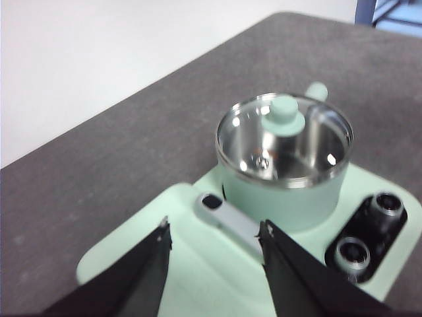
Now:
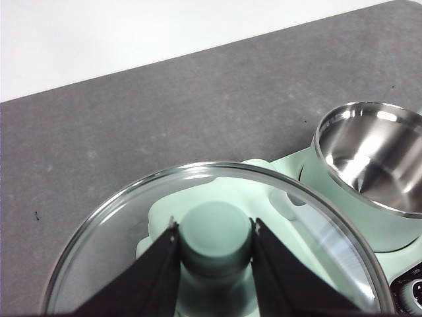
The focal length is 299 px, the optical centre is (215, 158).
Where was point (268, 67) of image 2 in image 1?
[178, 101]
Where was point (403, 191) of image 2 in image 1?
[311, 165]
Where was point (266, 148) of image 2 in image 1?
[193, 173]
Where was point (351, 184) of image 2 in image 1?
[268, 178]
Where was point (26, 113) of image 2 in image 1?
out of view
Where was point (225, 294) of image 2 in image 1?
moved
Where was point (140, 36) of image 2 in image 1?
[45, 111]
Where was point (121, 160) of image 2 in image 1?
[52, 234]
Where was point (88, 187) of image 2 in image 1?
[22, 274]
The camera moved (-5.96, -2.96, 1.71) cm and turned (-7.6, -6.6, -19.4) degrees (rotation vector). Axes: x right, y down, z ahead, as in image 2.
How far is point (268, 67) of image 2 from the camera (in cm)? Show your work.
Match in image 1: (178, 101)
Lens distortion: small
Corrected for the turn = (178, 101) rotated by (7.6, 6.6, 19.4) degrees = (240, 56)
Parallax in x = 240 − 268 = -28 px
Pixels from centre = 240 − 215 = 25 px
Depth = (focal length × move right − pixels from centre × move ahead) ÷ parallax = (299 × (-5.96) − 25 × 1.71) ÷ (-28) = (-1782.04 − 42.75) ÷ (-28) = -1824.79 ÷ (-28) = 65.2 cm
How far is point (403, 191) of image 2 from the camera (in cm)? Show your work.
Match in image 1: (311, 165)
Lens distortion: small
Corrected for the turn = (311, 165) rotated by (7.6, 6.6, 19.4) degrees = (348, 164)
Parallax in x = 348 − 403 = -55 px
Pixels from centre = 348 − 215 = 133 px
Depth = (focal length × move right − pixels from centre × move ahead) ÷ parallax = (299 × (-5.96) − 133 × 1.71) ÷ (-55) = (-1782.04 − 227.43) ÷ (-55) = -2009.47 ÷ (-55) = 36.5 cm
